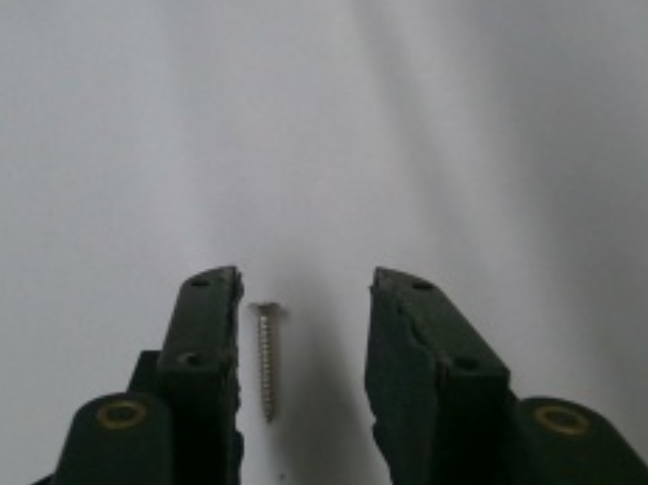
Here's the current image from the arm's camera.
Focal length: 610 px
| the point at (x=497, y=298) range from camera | 13.9 cm |
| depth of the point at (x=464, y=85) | 15.5 cm |
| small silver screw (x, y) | (x=267, y=365) |
